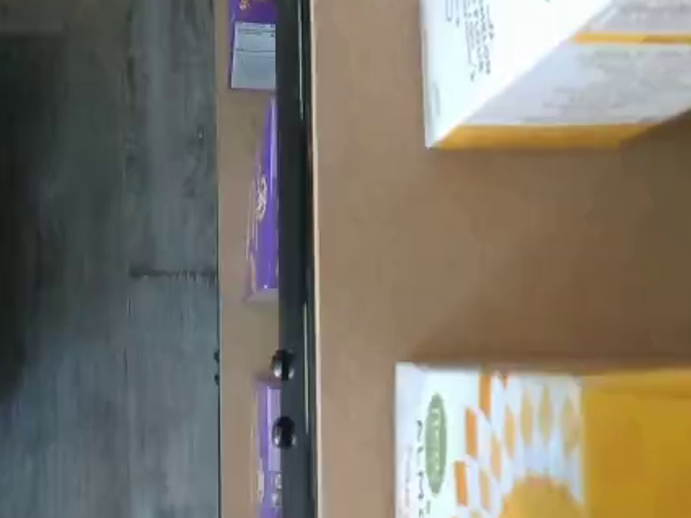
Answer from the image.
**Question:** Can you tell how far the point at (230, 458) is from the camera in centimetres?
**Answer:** About 89.0 cm.

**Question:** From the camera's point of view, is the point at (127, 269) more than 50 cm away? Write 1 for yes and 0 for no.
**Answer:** 1

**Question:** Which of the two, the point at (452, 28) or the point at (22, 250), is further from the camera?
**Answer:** The point at (22, 250) is the farther one.

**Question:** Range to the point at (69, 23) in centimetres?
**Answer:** The depth is 97.7 cm.

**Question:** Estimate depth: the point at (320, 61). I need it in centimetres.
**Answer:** Estimated at 25.5 cm.

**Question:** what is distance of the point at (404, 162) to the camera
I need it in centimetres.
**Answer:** The camera is 25.6 cm from the point at (404, 162).

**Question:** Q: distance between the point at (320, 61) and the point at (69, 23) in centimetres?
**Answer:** Roughly 79.2 cm.

